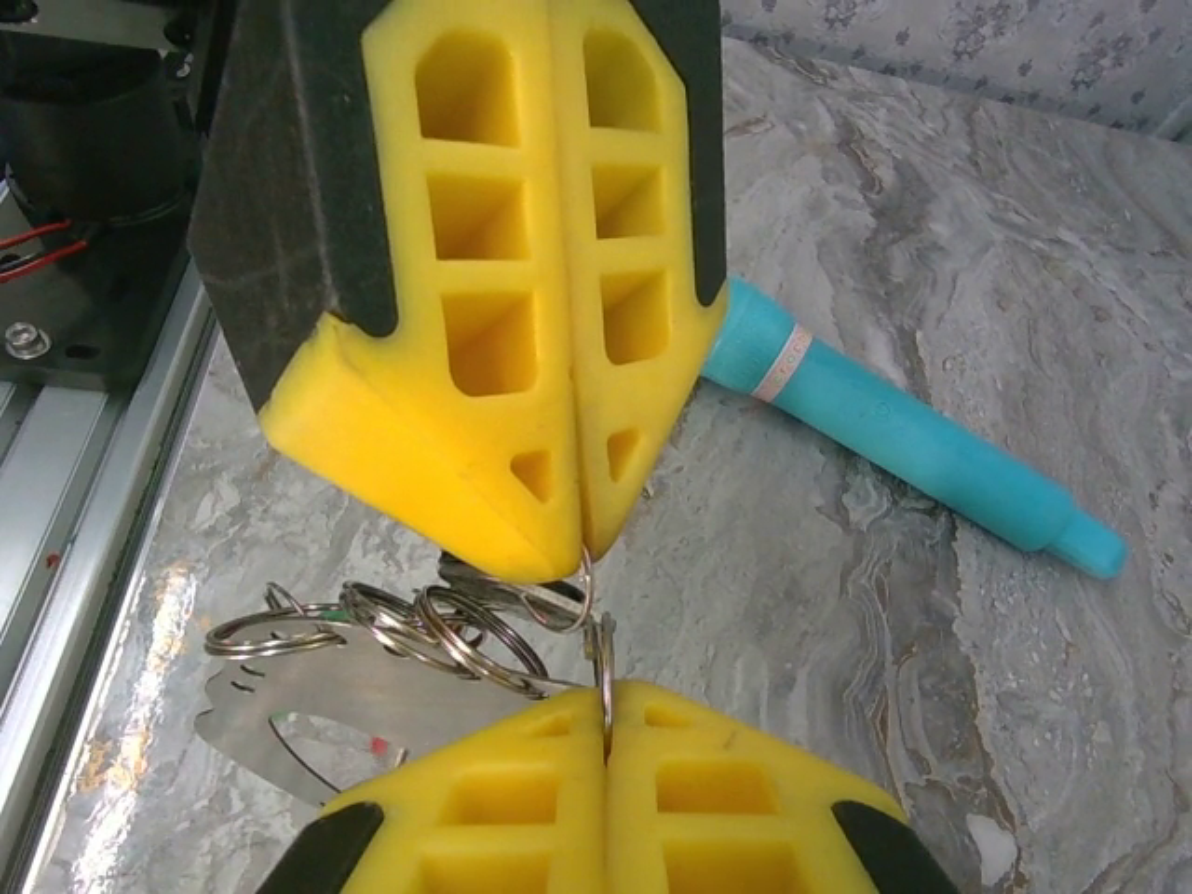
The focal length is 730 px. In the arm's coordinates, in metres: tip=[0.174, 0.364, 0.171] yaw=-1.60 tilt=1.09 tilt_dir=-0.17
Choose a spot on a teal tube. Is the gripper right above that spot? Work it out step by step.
Teal tube: pixel (894, 419)
Going straight down, the gripper lands at: (474, 865)
Gap right in the picture ≈ 0.157 m
Gap up in the picture ≈ 0.163 m
Picture right, in the arm's axes = (cos(yaw), sin(yaw)) = (cos(-1.60), sin(-1.60)) = (-0.029, -1.000)
Picture up, in the arm's axes = (-sin(yaw), cos(yaw)) = (1.000, -0.029)
Move = gap right × picture right + gap up × picture up = 0.157 × (-0.029, -1.000) + 0.163 × (1.000, -0.029) = (0.158, -0.162) m
Goal = tip + move = (0.174, 0.364) + (0.158, -0.162) = (0.332, 0.202) m
Distance to move = √(0.158² + (-0.162)²) = 0.226 m
Lined up (within 0.02 m)? 0.226 ≥ 0.02, so no
